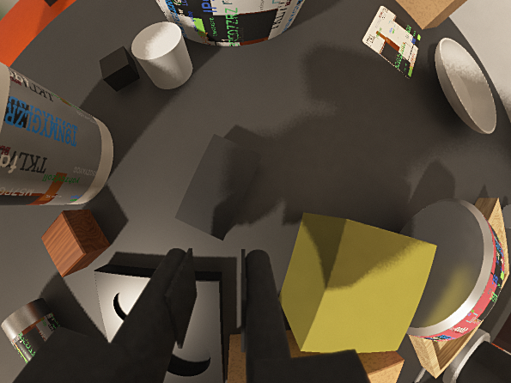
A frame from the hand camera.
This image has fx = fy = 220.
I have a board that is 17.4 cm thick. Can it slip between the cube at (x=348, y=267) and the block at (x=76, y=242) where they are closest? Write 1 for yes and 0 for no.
0
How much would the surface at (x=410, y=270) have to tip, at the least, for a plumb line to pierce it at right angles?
about 0°
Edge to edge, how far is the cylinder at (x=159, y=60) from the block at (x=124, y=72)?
about 0.9 cm
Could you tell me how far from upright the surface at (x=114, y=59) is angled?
about 90°
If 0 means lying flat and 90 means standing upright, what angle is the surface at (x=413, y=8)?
about 90°
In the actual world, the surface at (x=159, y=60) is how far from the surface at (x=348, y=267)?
about 13.6 cm
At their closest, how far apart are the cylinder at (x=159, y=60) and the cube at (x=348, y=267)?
about 11.7 cm
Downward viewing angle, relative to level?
about 85°
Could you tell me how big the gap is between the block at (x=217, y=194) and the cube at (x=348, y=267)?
about 3.8 cm
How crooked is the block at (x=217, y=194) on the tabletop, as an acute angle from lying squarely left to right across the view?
about 65°
